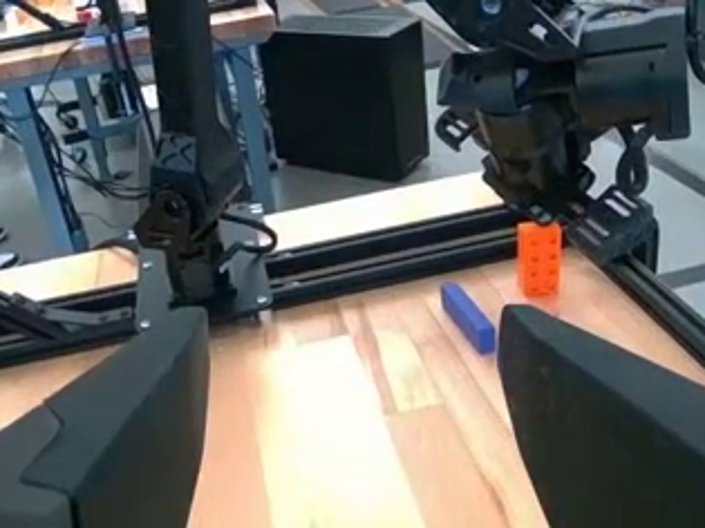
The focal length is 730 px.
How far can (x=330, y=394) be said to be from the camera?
576 millimetres

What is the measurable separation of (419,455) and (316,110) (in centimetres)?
225.8

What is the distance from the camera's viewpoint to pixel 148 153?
0.642 m

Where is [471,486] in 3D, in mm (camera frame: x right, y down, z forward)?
(76, 145, 490)

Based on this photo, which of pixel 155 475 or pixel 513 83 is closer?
pixel 155 475

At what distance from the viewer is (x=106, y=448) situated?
0.063 meters

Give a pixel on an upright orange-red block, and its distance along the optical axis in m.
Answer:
[538,256], 0.638 m

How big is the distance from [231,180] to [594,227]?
0.998ft

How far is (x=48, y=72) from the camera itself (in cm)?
169.5

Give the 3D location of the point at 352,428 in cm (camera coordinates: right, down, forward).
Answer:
(-0.1, 12.0, 54.3)

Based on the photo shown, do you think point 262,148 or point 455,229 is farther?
point 262,148

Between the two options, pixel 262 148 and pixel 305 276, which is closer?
pixel 305 276

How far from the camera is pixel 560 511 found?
94 mm

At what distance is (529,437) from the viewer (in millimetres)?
101

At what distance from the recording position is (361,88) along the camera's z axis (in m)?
2.527

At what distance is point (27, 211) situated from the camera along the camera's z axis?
262.2cm

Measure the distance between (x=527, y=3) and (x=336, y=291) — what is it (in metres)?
0.330

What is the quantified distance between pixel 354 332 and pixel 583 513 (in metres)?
0.551
